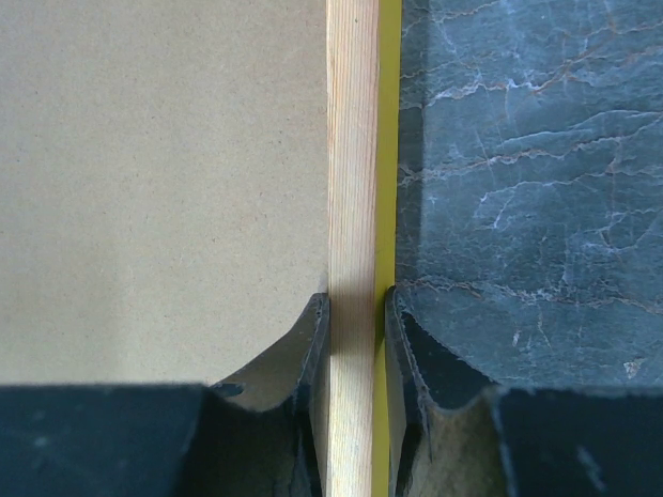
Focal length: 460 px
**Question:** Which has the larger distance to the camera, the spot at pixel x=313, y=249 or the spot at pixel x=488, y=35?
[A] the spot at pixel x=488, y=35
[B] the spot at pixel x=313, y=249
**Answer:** B

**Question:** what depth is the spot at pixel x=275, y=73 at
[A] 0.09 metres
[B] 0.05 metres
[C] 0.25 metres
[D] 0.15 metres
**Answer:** D

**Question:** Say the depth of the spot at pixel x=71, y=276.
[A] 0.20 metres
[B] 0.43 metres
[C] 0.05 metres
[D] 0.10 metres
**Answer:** A

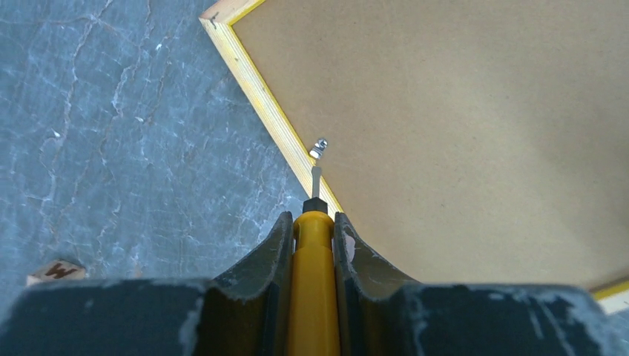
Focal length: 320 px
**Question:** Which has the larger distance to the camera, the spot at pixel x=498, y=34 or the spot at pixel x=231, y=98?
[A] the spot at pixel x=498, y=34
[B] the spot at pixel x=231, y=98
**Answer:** B

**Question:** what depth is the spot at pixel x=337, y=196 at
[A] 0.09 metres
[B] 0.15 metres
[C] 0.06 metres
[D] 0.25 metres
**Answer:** D

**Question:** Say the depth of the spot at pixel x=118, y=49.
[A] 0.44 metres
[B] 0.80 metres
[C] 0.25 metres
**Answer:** C

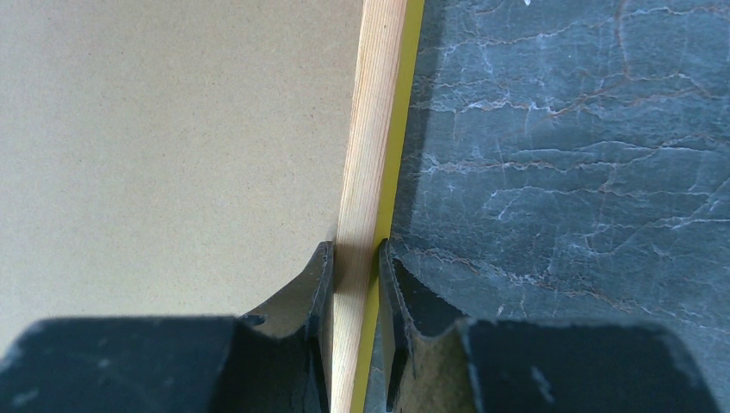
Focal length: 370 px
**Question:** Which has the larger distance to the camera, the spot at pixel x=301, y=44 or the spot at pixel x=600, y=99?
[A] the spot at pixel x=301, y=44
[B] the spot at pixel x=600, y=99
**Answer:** A

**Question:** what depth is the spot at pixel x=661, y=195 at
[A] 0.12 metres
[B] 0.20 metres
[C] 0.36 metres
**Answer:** A

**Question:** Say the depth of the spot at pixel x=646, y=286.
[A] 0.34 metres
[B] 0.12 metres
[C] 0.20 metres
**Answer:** B

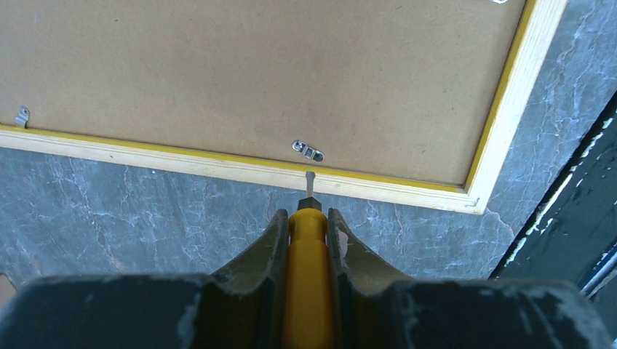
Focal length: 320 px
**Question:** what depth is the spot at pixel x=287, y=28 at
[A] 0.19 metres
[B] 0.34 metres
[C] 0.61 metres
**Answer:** A

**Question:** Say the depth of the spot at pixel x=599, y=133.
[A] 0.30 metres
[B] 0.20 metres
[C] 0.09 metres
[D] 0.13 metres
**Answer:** B

